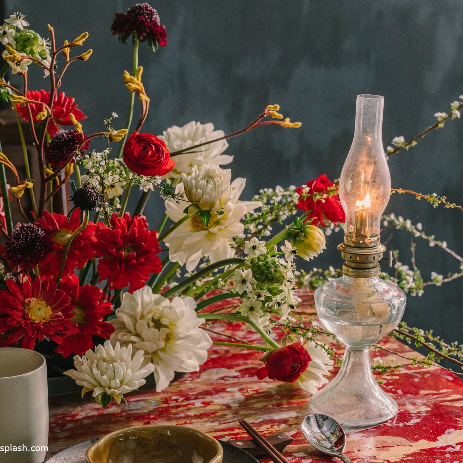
### how wide the white star flower near (162, 333) is? Roughly is fine. Spell it out.
one hundred fourteen millimetres

### the glass lamp chimney near (365, 175) broader than 100 millimetres
Return a boolean.
false

### For a two-finger grasp, how wide is the kerosene oil lamp near (360, 281)? Roughly is fine. Spell it out.
ninety-six millimetres

### What would a ruler say the glass lamp chimney near (365, 175) is, lengthwise? Roughly is fine. Spell it out.
one hundred seventy-two millimetres

